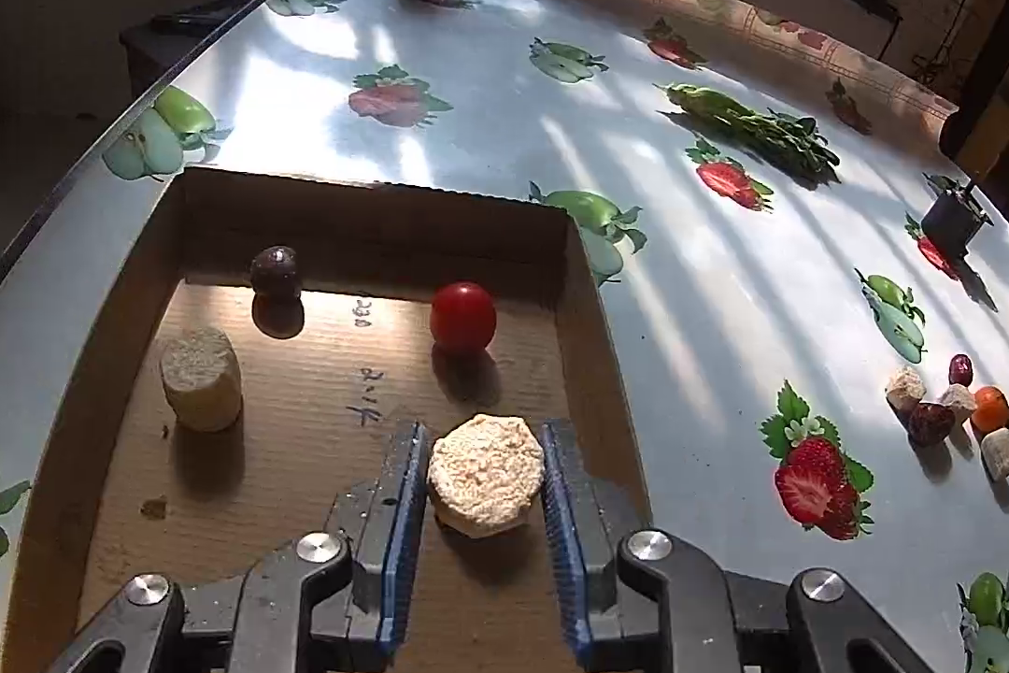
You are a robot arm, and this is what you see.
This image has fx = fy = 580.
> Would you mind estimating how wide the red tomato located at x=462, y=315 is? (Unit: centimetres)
2.7 centimetres
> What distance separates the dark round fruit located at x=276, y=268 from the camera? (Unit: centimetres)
24.3 centimetres
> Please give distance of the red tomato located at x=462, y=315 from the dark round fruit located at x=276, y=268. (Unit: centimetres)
8.6 centimetres
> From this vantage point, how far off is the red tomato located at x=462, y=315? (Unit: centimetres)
23.9 centimetres
